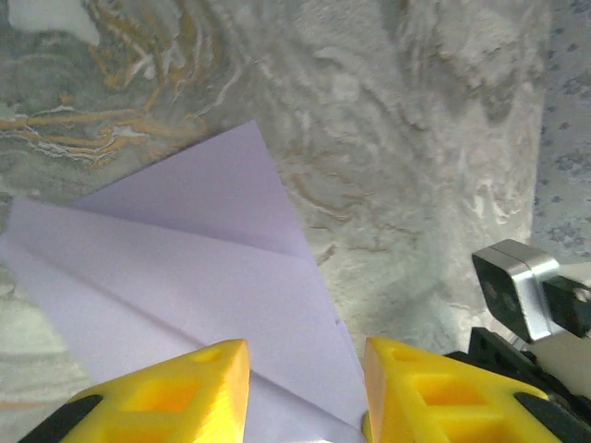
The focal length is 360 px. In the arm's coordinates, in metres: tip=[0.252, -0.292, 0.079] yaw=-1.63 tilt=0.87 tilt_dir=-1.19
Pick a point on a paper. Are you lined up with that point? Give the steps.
Paper: at (186, 256)
Going straight down, the gripper lands at: (179, 300)
Offset right in the image ≈ 0.004 m
Offset up in the image ≈ 0.016 m
Image right, in the arm's axes = (cos(yaw), sin(yaw)) = (cos(-1.63), sin(-1.63)) = (-0.059, -0.998)
Image up, in the arm's axes = (-sin(yaw), cos(yaw)) = (0.998, -0.059)
Move = offset right × image right + offset up × image up = 0.004 × (-0.059, -0.998) + 0.016 × (0.998, -0.059) = (0.016, -0.005) m
New position = tip + move = (0.252, -0.292) + (0.016, -0.005) = (0.268, -0.297) m
Length of the move = √(0.016² + (-0.005)²) = 0.017 m
Lined up (within 0.02 m)? 0.017 < 0.02, so yes
